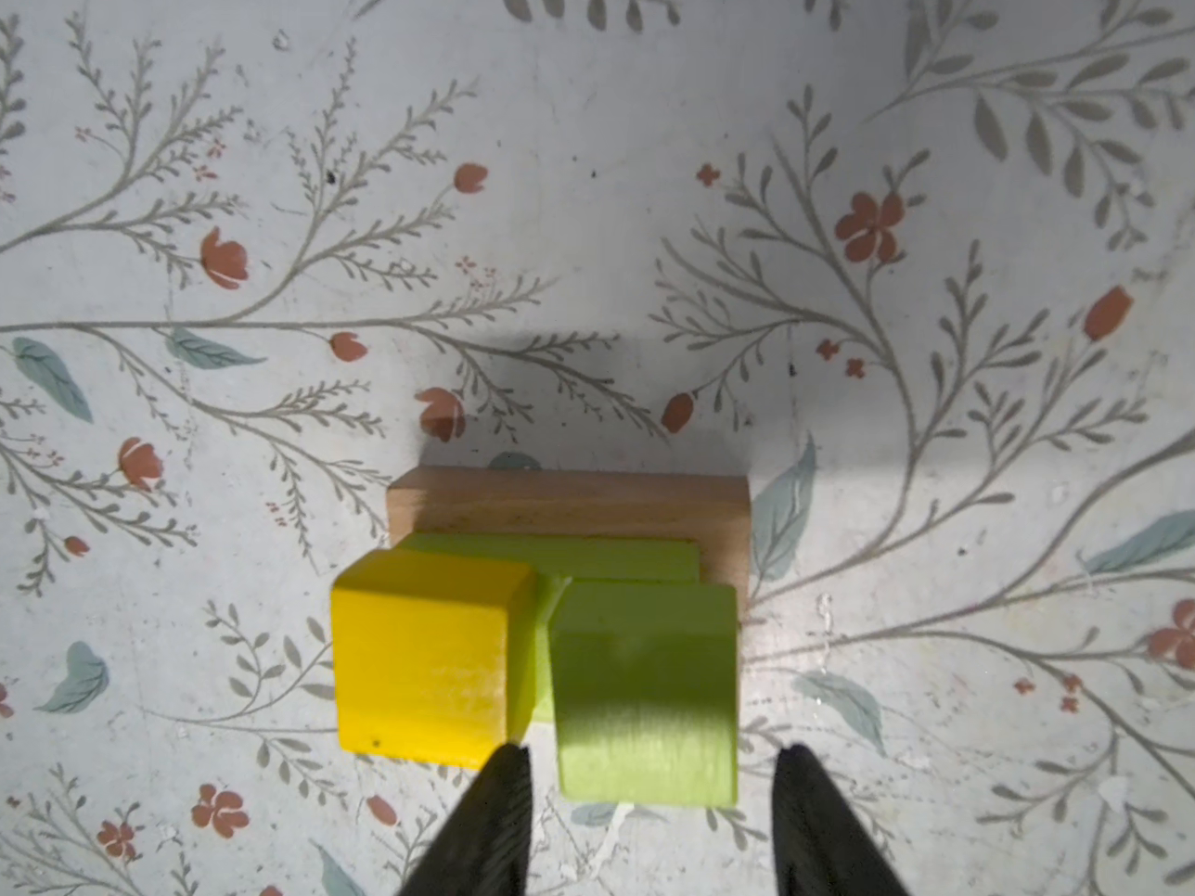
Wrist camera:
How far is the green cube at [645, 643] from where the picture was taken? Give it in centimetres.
Approx. 9.5 cm.

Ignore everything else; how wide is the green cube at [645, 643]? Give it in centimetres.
Approx. 2.9 cm.

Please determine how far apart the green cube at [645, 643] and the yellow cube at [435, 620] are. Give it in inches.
Approx. 1.3 in.

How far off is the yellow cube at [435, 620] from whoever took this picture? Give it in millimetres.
Approx. 99 mm.

